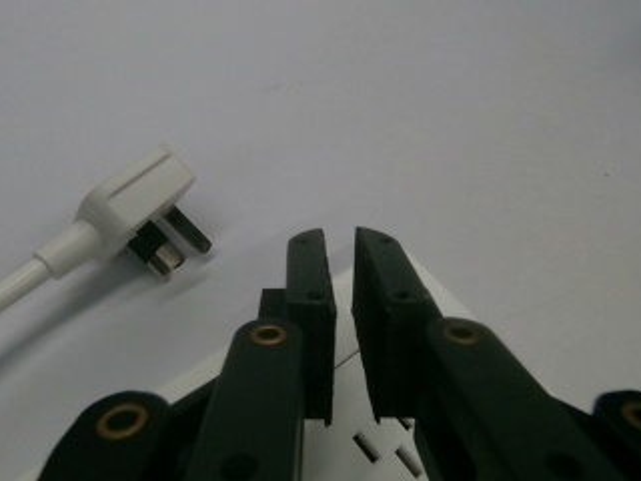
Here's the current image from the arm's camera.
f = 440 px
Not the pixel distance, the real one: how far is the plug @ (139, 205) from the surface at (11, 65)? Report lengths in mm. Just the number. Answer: 140
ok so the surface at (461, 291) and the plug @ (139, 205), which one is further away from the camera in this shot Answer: surface at (461, 291)
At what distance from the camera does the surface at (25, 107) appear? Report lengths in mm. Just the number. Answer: 182
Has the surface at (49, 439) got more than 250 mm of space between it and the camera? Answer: No
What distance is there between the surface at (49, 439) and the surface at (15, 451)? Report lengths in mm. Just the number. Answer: 8
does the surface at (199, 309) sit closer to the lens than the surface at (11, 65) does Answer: Yes
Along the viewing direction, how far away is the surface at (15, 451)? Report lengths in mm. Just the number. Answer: 109
